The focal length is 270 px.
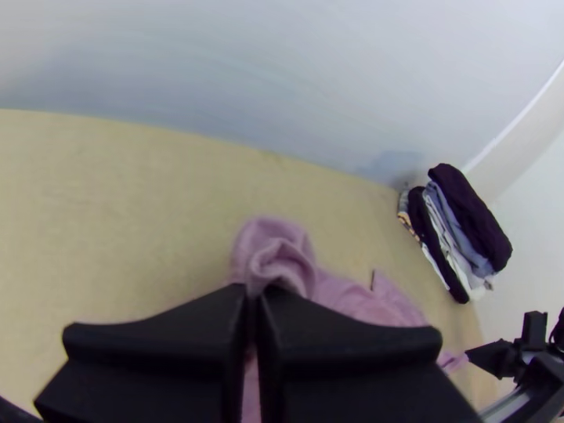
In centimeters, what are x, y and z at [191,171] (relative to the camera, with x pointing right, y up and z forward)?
(-11.4, 5.1, 32.8)

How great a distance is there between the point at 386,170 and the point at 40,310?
2.711 ft

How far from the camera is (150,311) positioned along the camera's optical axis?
0.204 m

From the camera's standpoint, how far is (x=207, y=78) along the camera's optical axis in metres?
0.384

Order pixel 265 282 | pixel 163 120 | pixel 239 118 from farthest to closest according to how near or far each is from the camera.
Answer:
pixel 239 118
pixel 163 120
pixel 265 282

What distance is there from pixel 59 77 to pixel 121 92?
11.2cm

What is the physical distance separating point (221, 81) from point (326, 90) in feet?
0.656

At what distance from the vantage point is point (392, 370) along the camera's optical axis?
0.041 metres

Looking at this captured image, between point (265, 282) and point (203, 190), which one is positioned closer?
point (265, 282)

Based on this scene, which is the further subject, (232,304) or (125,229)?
(125,229)

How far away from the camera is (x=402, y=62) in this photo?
0.454 m

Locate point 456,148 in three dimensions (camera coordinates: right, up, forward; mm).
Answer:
(614, 218, 784)

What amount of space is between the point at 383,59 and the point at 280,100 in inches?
8.86

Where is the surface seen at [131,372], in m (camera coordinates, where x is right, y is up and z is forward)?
(-0.025, -0.028, 0.035)

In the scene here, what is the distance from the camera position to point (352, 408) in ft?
0.109

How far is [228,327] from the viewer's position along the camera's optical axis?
55 mm

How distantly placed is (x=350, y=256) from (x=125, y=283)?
0.317 meters

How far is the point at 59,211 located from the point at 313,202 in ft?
1.173

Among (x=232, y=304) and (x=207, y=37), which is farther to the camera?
(x=207, y=37)

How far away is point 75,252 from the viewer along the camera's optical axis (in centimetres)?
18.9

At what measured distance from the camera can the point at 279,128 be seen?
0.519 metres

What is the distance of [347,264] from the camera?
39.2 centimetres

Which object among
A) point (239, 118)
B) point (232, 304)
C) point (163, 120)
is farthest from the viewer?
point (239, 118)
